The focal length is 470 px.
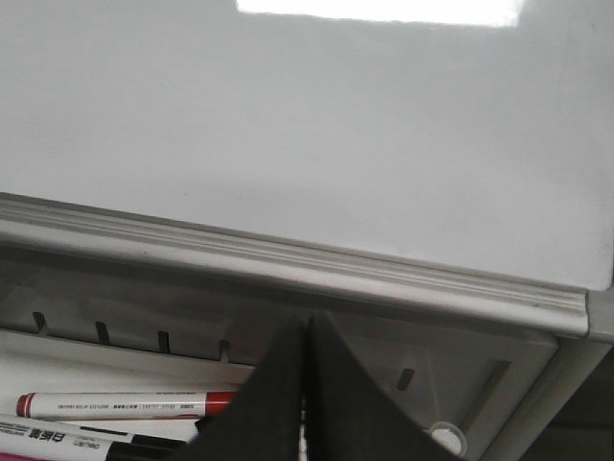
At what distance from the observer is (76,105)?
7.89 inches

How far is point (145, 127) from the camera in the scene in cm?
20.0

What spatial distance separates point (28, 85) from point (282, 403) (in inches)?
7.56

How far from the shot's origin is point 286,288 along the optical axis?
7.78 inches

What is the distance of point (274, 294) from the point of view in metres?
0.207

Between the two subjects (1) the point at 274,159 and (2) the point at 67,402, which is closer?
(1) the point at 274,159

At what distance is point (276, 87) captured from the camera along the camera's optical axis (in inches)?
7.98

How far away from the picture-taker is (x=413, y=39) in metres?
0.205

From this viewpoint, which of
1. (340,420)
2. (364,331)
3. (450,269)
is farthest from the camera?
(364,331)

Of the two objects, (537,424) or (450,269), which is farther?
(537,424)

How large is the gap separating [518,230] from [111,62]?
0.611 feet

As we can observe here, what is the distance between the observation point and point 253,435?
0.216 feet

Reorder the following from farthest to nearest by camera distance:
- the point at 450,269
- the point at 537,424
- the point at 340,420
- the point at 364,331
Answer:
the point at 537,424 > the point at 364,331 > the point at 450,269 > the point at 340,420

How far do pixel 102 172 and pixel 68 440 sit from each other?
167 mm

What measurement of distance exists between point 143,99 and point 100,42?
0.103 ft

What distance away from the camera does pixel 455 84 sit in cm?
20.3

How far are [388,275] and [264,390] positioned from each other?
0.401 ft

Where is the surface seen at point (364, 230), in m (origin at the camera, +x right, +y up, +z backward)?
(0.022, -0.004, -0.197)

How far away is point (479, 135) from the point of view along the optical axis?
0.201 m

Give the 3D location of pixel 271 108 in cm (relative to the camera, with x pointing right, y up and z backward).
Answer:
(-1.7, 4.8, -20.2)

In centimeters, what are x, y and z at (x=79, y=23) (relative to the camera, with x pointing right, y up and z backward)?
(-10.0, 8.5, -20.5)

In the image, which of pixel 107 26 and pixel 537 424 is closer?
pixel 107 26

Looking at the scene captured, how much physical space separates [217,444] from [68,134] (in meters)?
0.175
